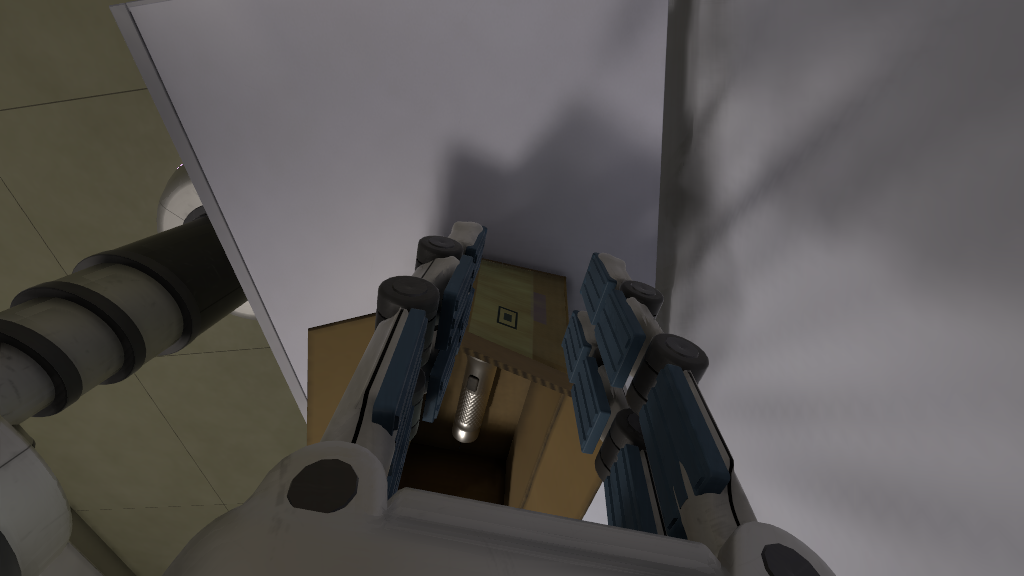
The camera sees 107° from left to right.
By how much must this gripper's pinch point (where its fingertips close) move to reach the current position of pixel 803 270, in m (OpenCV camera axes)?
(0.144, -0.018, 0.048)

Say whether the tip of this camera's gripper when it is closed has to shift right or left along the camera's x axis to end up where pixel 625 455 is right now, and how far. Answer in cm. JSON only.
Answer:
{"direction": "right", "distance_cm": 2.5}

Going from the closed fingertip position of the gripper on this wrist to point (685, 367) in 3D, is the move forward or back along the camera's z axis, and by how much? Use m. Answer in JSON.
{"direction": "back", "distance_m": 0.055}

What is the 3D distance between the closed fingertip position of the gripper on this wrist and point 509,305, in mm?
146

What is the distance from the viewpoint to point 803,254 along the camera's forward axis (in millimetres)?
193

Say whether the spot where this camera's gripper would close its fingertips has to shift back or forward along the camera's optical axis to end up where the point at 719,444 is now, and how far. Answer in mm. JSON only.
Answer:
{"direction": "back", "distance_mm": 77}

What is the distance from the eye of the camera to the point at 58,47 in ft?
3.103

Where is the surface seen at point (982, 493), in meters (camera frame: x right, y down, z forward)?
(0.162, 0.071, 0.132)

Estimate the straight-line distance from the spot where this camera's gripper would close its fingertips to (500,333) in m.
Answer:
0.119

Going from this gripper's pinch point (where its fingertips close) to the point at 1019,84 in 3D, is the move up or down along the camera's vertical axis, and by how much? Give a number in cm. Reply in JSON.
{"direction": "up", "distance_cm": 6.7}

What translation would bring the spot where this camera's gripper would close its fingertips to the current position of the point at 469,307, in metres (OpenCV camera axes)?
(-0.023, -0.001, 0.008)

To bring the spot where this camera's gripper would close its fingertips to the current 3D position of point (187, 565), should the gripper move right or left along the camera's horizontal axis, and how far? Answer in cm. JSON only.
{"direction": "left", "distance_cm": 3.7}

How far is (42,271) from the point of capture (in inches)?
48.32

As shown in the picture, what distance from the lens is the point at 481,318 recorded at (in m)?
0.271

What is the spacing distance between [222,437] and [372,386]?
6.367 ft

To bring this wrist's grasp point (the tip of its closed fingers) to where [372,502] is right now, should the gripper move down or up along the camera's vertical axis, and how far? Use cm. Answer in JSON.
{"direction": "down", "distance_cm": 1.7}

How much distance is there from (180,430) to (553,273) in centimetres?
188.0

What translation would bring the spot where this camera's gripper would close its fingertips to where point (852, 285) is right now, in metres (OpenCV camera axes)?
(0.144, -0.010, 0.020)

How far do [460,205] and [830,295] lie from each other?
0.840 feet

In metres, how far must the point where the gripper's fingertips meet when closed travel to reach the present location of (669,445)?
0.077
